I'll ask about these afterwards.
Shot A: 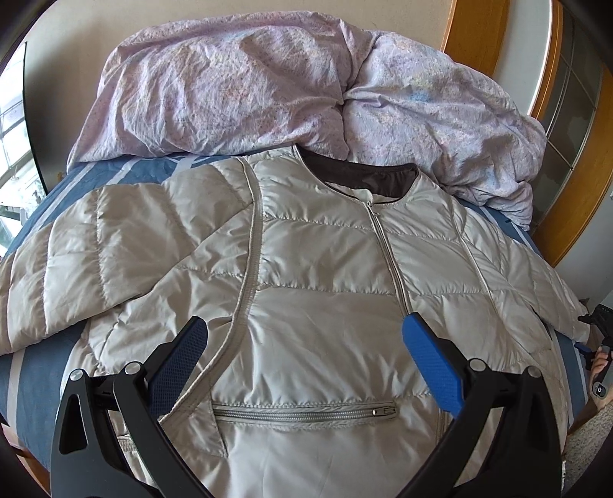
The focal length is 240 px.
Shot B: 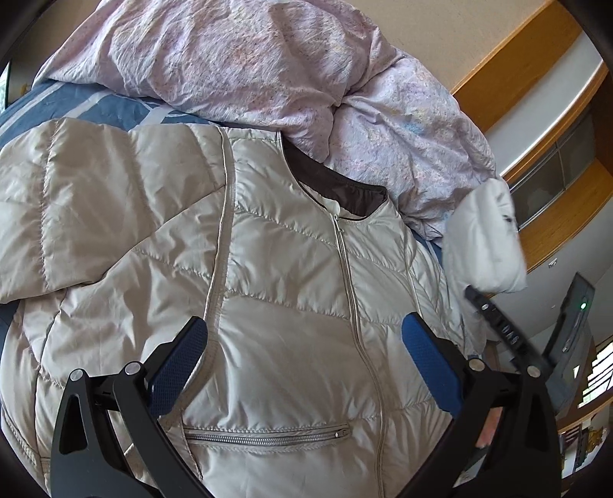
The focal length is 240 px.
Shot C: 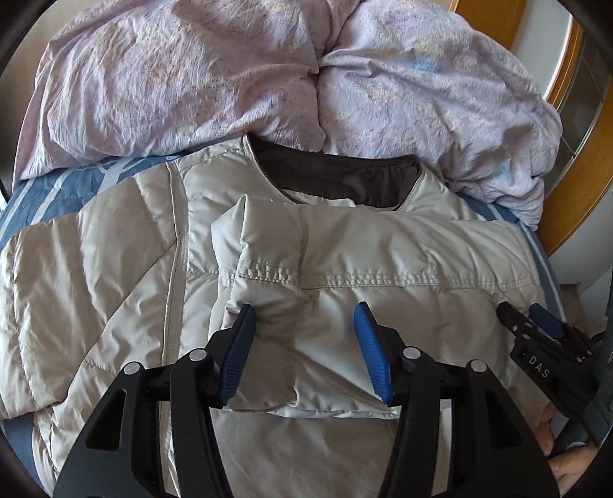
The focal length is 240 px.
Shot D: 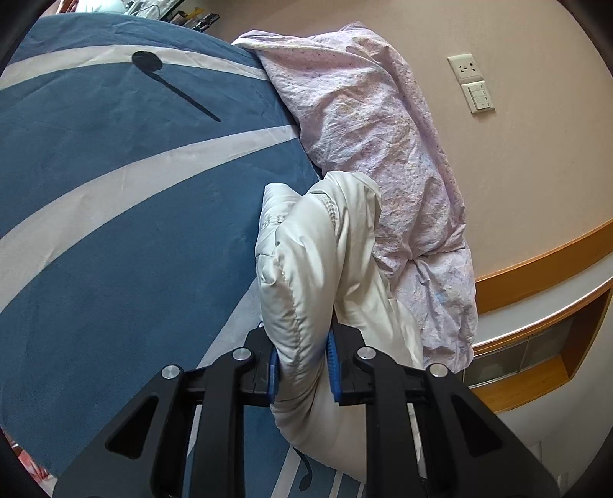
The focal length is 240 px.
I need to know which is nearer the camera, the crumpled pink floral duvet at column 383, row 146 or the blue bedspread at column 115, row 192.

The blue bedspread, it seems.

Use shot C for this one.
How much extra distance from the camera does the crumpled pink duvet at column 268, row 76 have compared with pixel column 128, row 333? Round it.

Estimated 4 inches.

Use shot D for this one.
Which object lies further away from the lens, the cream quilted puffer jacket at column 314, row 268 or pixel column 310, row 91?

Probably pixel column 310, row 91.

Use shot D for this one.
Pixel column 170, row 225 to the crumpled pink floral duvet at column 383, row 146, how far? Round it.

About 16 inches, straight-line.

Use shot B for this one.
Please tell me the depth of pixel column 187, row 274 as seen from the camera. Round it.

Pixel column 187, row 274 sits about 6 inches away.

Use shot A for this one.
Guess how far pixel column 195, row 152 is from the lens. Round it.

Approximately 14 inches.

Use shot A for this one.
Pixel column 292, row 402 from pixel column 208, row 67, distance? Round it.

It comes to 18 inches.

